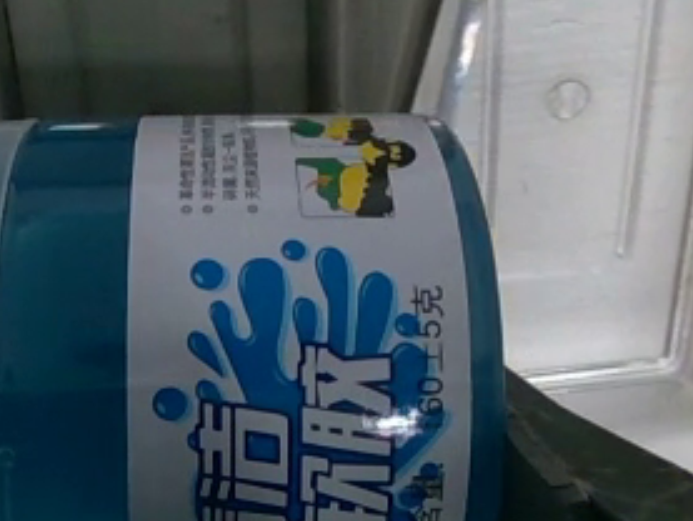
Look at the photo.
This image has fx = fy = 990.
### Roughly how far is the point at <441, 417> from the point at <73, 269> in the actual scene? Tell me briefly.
Somewhere around 0.04 meters.

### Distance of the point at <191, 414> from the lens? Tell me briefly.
About 0.10 meters.

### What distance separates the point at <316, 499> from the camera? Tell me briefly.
That's 0.10 meters.

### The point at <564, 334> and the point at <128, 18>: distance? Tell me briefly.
Around 0.13 meters.

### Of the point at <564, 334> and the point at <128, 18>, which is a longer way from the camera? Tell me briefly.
The point at <564, 334> is deeper.

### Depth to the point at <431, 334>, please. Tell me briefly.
Depth: 0.10 meters.

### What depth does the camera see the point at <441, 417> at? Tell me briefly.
Maybe 0.10 meters.

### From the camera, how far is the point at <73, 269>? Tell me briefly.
It's about 0.10 meters away.

